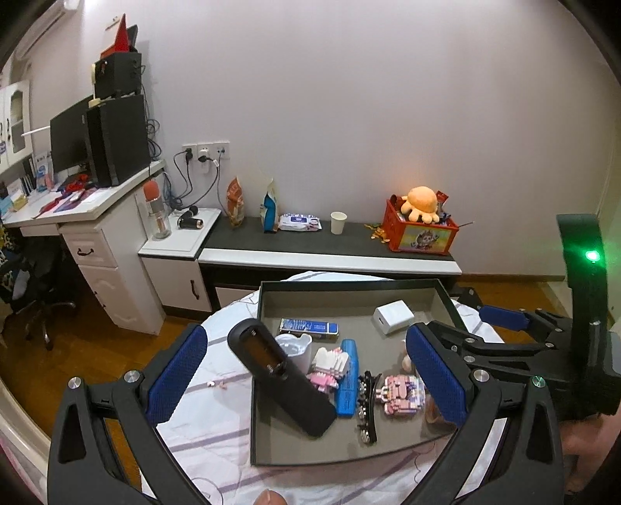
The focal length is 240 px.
(1) What is the Euclidean distance between the surface at 201,276 and the surface at 256,240? In millimeters, please.
Solution: 289
(2) i need the depth for the surface at 141,251
In millimeters, please.
Solution: 880
(3) In this image, which is closer: the surface at 427,228 or the surface at 170,206?
Solution: surface at 427,228
(4) Find the depth of the surface at 201,276. In millimeters, please.
Solution: 952
